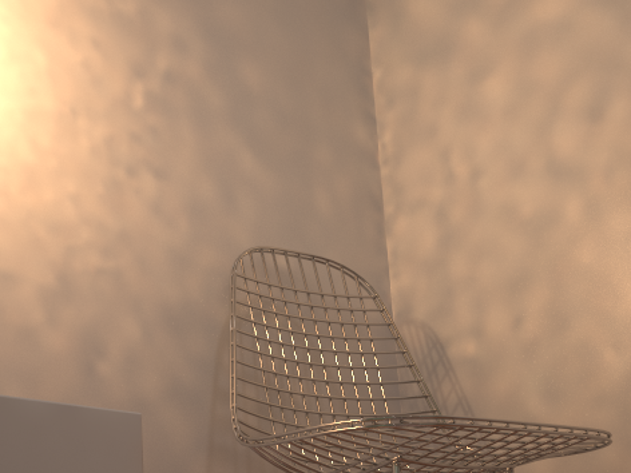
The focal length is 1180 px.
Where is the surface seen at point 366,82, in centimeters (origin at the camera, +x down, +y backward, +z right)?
(-33, -264, 11)

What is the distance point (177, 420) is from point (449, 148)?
86 cm

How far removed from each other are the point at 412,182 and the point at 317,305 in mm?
471

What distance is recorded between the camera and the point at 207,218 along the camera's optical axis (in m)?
2.15

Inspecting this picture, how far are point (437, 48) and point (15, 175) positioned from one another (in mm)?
1031

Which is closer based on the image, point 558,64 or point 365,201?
point 558,64

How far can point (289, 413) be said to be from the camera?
215cm

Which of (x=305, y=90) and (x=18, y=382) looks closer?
(x=18, y=382)

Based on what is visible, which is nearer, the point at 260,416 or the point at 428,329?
the point at 260,416

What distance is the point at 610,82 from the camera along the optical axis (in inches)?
87.5

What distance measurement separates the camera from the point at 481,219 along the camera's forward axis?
2.36 meters

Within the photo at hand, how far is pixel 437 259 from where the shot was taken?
2417 millimetres

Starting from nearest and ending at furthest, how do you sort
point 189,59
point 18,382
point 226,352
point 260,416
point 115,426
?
point 115,426 → point 18,382 → point 260,416 → point 226,352 → point 189,59

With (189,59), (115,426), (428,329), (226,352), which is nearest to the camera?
(115,426)

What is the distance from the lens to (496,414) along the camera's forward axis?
2230 mm

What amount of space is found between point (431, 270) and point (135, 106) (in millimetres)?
697

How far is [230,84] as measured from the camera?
2.30 m

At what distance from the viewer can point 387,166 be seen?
2.57 meters

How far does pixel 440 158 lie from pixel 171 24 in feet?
2.01

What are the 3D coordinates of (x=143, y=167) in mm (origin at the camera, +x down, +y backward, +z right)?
(-115, -2070, -293)

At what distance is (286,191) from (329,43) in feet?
1.35

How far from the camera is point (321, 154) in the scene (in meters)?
2.45

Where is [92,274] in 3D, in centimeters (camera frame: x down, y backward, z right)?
(6, -192, -36)
